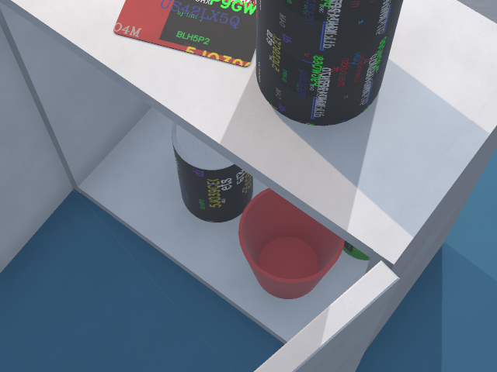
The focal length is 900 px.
**Question:** Please report the distance between the lens and the spot at 492,146. (in centimeters) Digits only.
**Answer:** 60.3

**Question:** How far away from the viewer does the cup seen at 286,246 sit (centimeters)? Digits only.
**Answer:** 80.7

**Question:** Which object lies further away from the lens, the spot at 15,43 or the spot at 334,325?
**Answer:** spot at 15,43

**Question:** Work out how far the spot at 404,301 is from the camera's viewpoint. (in centimeters) Digits only.
**Answer:** 80.4

**Question:** How far does the spot at 300,287 lie from the point of view of this shot (centimeters)? Digits only.
**Answer:** 73.2

**Question:** From this vantage point, how far off is the spot at 488,196 (centimeters)? Digits only.
**Answer:** 84.5

**Question:** In this picture, how far from the camera is the spot at 151,213 (centimeters)? Digits only.
**Answer:** 82.5

